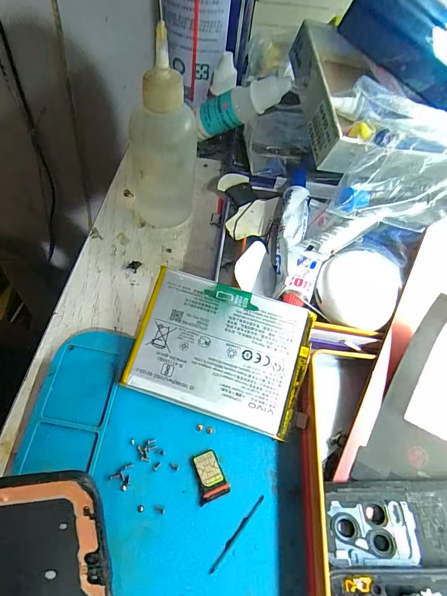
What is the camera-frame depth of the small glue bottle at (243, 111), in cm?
24.3
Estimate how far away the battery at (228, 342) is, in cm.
16.8
